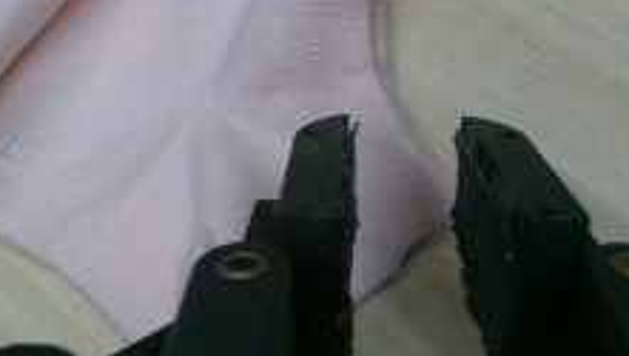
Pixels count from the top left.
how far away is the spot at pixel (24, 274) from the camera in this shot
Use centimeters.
13.4 cm
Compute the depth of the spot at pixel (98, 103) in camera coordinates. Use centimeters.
14.3 cm
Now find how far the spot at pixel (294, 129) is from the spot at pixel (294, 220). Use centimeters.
4.3 cm
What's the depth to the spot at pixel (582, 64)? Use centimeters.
12.8 cm
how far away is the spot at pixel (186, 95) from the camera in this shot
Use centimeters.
14.1 cm
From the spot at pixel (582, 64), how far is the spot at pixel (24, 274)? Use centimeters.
12.6 cm
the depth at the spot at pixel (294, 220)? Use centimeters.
7.4 cm
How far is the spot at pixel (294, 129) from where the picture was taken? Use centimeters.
11.4 cm
